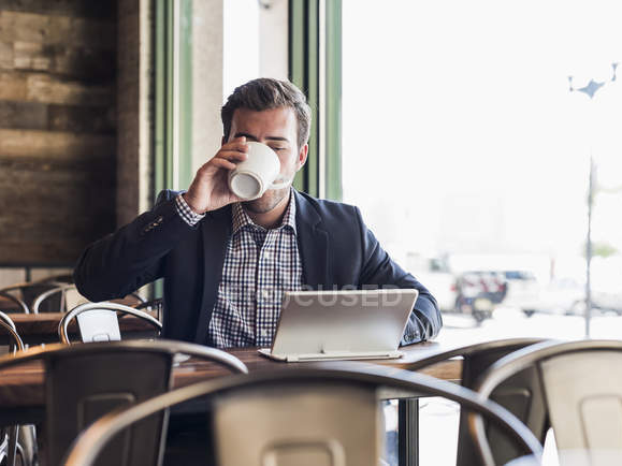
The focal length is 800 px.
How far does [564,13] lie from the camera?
2314 mm

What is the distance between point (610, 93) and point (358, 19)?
1.57m

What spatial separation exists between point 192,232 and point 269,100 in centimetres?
42

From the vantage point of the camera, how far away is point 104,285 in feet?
7.34

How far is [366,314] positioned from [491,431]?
389mm

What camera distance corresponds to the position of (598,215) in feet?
7.17

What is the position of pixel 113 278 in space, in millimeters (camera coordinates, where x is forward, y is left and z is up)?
(2213, 545, -126)

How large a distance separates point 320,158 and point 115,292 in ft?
5.48

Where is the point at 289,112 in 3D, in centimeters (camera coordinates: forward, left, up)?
(225, 6, 34)

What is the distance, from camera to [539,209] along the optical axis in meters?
2.29

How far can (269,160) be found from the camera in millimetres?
1943

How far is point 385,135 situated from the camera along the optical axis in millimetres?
3095

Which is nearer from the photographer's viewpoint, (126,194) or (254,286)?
(254,286)

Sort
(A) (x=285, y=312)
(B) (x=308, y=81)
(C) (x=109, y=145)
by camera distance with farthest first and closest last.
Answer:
(C) (x=109, y=145) > (B) (x=308, y=81) > (A) (x=285, y=312)

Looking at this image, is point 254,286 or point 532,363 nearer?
point 532,363

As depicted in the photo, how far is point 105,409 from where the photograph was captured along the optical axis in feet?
3.96

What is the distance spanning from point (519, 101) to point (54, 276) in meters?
4.39

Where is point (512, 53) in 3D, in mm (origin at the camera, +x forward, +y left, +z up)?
(2367, -597, 531)

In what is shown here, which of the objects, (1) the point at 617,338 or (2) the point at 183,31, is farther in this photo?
(2) the point at 183,31

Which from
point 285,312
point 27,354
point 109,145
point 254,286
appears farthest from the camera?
point 109,145

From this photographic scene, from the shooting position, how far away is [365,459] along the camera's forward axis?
0.85 meters

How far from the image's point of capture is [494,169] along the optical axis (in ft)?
7.91

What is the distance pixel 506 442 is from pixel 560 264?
3.10 ft
